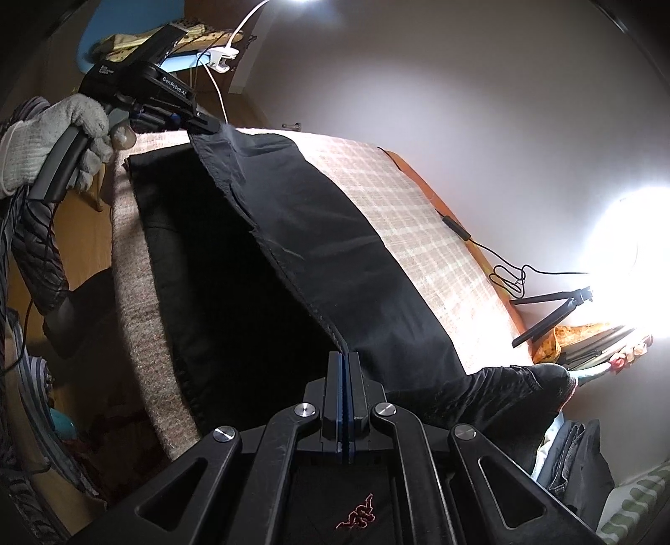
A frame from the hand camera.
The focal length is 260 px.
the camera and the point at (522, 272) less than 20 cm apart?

no

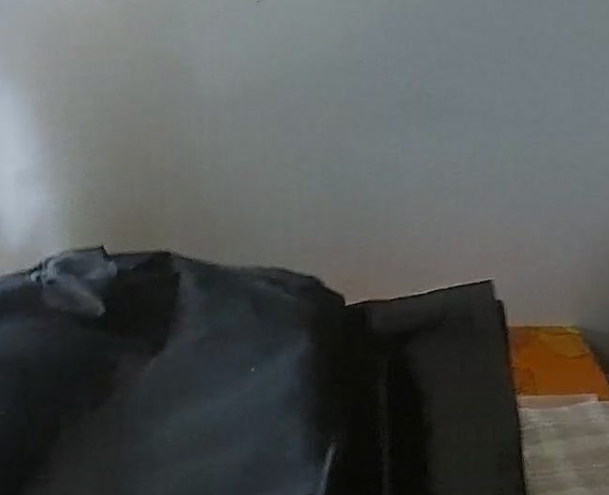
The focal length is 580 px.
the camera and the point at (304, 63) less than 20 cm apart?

no

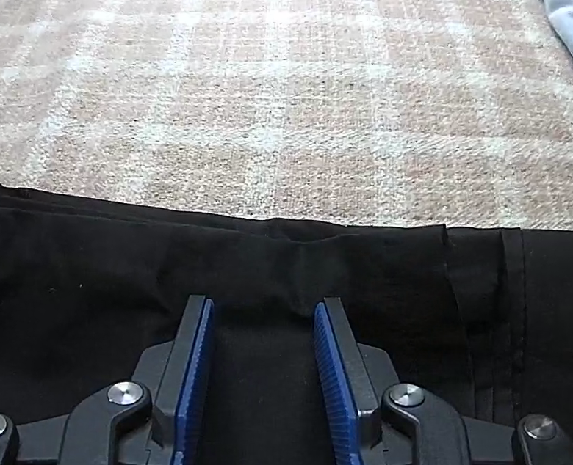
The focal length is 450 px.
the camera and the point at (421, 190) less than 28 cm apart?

yes

